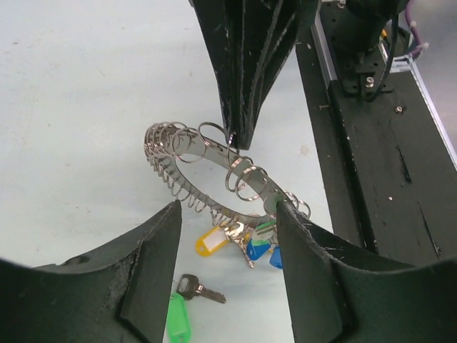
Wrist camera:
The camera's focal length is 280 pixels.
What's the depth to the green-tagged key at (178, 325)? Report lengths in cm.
27.3 cm

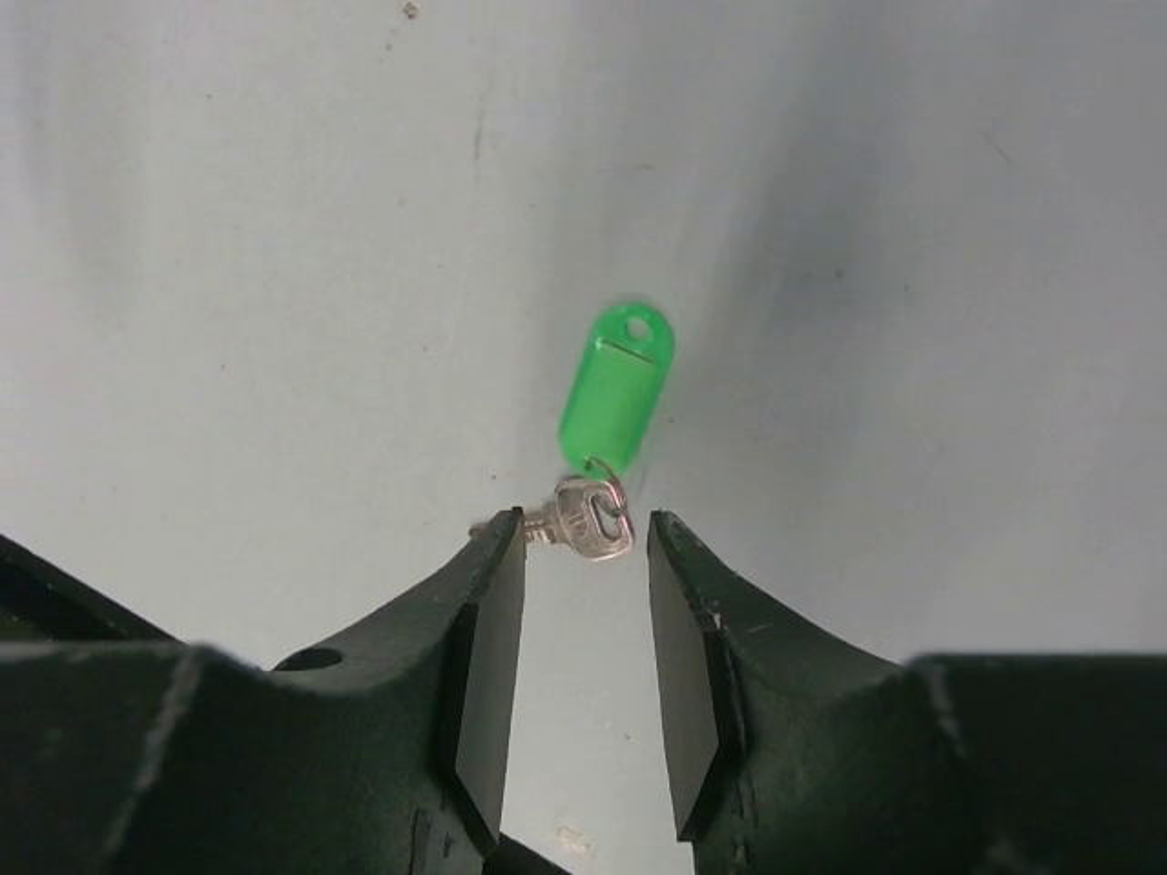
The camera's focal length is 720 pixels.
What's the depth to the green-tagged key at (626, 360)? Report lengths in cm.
18.4 cm

